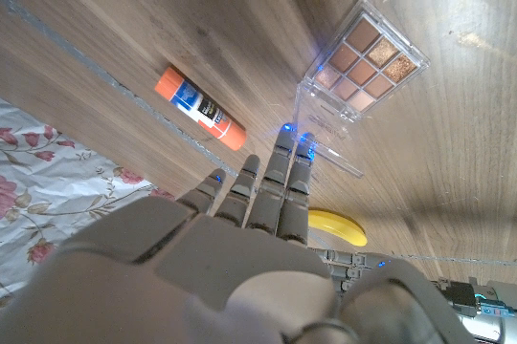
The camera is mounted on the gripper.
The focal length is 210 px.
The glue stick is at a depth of 21.6 cm.
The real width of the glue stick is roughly 2.6 cm.
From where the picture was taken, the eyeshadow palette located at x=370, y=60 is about 16.8 cm away.
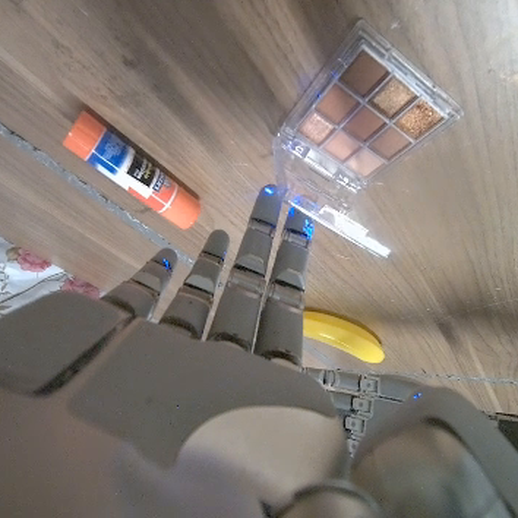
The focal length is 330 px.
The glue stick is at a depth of 22.4 cm.
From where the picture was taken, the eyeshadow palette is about 17.6 cm away.
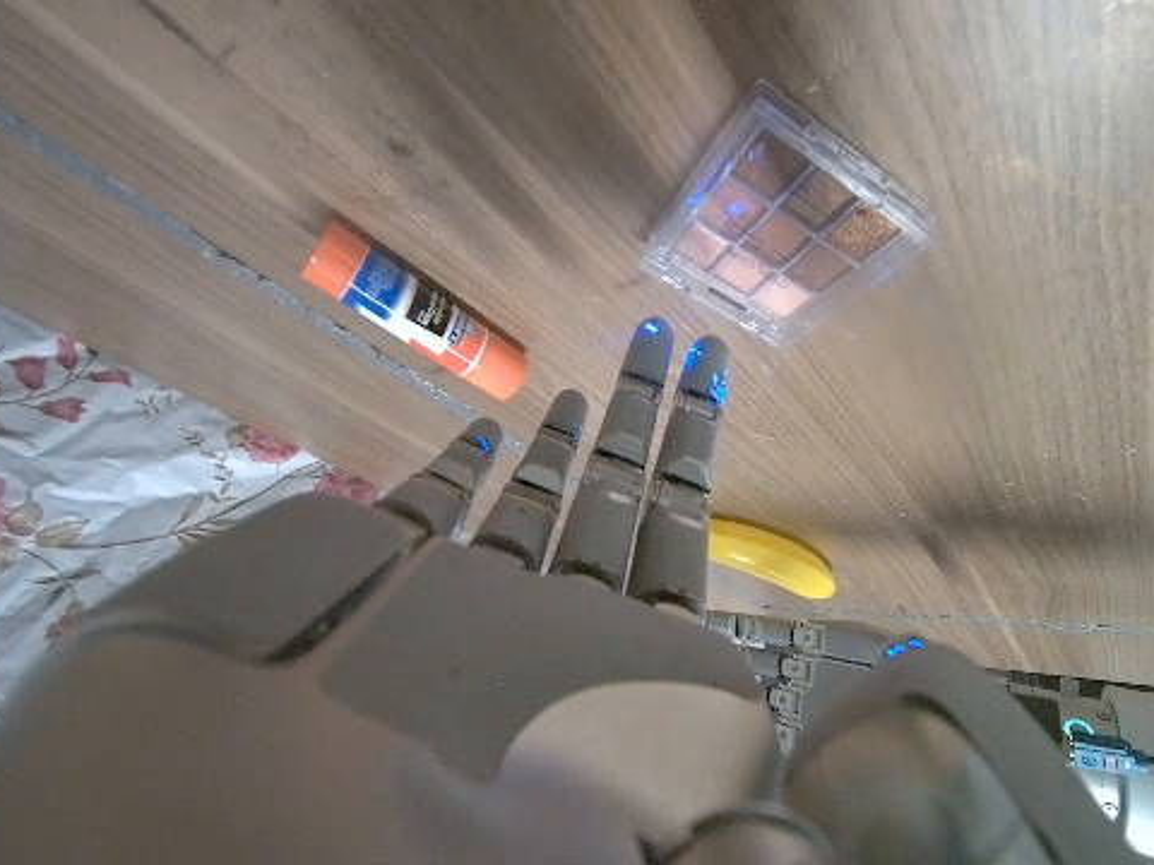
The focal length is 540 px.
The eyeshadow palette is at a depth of 18.0 cm.
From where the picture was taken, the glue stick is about 23.3 cm away.
